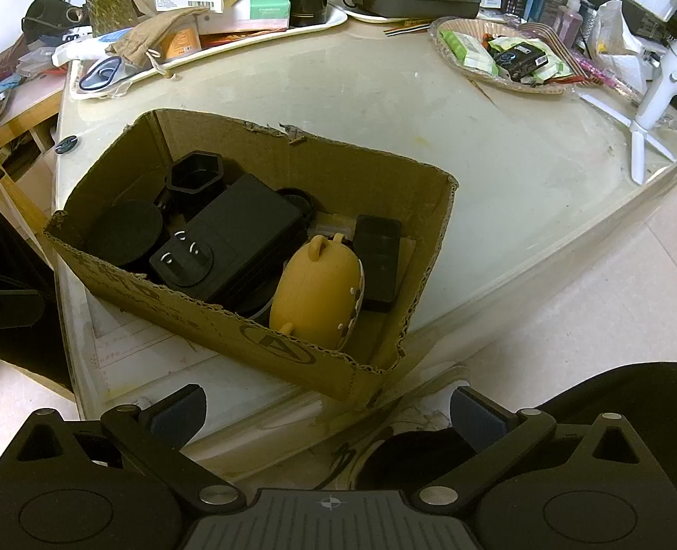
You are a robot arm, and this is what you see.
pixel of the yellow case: (317,294)
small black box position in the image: (377,261)
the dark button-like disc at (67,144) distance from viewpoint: 335mm
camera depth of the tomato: not in frame
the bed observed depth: no bed in view
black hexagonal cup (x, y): (197,176)
